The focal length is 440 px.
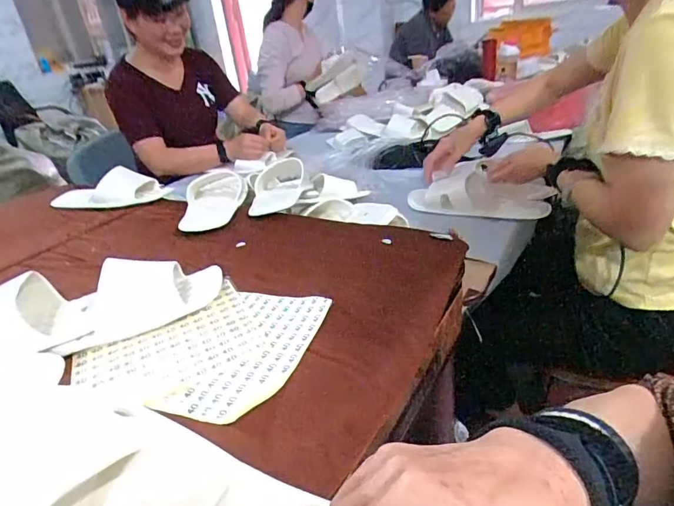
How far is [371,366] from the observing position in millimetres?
380

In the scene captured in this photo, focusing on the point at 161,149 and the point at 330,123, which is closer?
the point at 161,149

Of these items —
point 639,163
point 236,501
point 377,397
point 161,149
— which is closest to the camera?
point 236,501

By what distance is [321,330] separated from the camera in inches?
16.29

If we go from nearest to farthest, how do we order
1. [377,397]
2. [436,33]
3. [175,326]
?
[377,397], [175,326], [436,33]

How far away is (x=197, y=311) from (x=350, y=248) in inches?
7.85

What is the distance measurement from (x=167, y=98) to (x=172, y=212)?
3.052 ft

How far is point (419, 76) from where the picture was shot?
224.2cm

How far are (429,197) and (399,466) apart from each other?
29.95 inches

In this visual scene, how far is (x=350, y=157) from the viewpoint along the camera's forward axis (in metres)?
1.230

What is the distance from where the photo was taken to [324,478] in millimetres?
297

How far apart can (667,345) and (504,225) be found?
1.191ft

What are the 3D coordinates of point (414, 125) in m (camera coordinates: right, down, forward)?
(0.255, -0.419, 1.447)

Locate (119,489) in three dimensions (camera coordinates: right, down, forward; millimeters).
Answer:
(-128, 140, 259)

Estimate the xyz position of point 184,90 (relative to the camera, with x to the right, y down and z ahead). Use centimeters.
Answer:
(-52.3, -55.8, 150.8)

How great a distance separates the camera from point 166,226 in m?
0.699

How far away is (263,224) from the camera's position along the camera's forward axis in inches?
26.01

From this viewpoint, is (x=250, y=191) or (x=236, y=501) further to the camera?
(x=250, y=191)

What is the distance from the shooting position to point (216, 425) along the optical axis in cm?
32.8

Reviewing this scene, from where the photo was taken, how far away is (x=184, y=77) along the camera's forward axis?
146.2cm

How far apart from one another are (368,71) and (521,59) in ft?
2.473

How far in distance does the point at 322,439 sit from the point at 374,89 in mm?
2020

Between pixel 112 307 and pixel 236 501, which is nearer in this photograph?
pixel 236 501
